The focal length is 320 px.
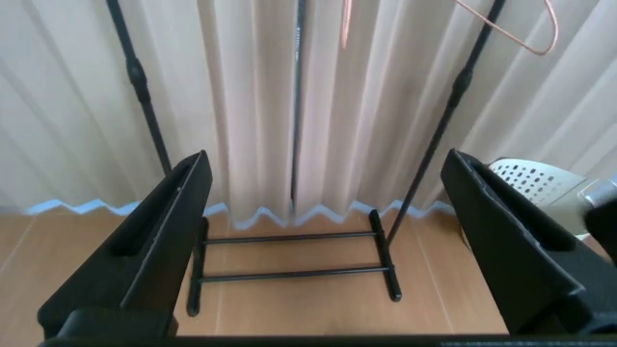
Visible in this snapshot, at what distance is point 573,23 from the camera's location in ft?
2.805

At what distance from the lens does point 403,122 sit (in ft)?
3.538

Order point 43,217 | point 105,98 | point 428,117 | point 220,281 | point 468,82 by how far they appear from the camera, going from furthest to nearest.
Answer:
point 43,217 → point 220,281 → point 428,117 → point 105,98 → point 468,82

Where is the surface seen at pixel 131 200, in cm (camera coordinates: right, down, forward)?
(-74.3, 11.7, 135.7)

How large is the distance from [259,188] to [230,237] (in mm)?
251

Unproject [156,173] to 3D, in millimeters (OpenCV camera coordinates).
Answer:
(-576, 4, 1233)

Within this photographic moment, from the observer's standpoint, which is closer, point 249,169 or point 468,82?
point 468,82

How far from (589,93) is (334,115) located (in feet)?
2.799

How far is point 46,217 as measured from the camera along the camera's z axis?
137.5cm

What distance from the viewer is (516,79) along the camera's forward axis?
101.4 centimetres

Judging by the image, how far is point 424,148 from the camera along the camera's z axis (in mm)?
1212

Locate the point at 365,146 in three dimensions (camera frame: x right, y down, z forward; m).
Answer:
(0.237, -0.103, 1.208)

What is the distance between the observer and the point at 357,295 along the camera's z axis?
3.980 ft

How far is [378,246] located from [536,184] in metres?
0.731

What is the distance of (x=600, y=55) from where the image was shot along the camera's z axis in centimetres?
93.2

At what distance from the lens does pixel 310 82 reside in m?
0.910

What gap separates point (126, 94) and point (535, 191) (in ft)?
5.361

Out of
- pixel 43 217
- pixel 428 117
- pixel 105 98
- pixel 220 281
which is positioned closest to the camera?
pixel 105 98

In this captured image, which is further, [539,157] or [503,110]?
[539,157]

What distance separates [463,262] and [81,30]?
5.070 ft

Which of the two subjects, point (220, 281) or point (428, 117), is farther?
point (220, 281)

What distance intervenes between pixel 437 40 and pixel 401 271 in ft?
2.893

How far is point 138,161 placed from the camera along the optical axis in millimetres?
1158
